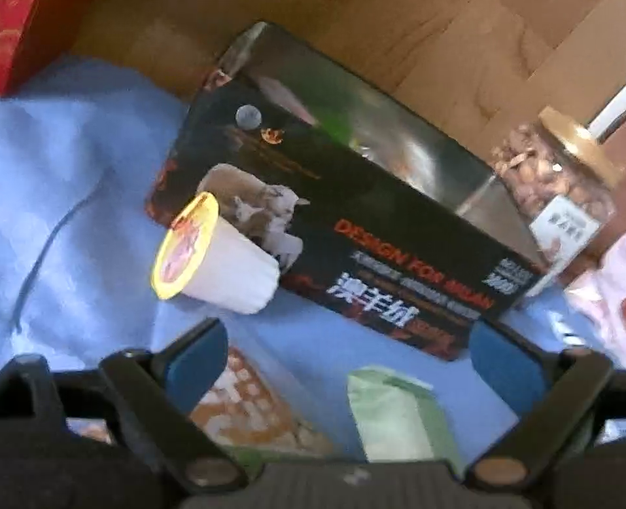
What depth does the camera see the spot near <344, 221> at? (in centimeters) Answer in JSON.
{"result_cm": 22.6}
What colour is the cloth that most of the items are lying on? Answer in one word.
Blue
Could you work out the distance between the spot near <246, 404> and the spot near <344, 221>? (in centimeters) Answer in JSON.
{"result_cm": 9.6}
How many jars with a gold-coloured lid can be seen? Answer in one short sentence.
There is one jar with a gold-coloured lid.
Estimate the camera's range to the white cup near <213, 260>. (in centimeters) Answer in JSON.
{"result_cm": 18.7}
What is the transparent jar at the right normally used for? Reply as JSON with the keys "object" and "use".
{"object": "transparent jar", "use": "storing food"}
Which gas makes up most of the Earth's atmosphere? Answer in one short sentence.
Nitrogen makes up most of the Earth's atmosphere.
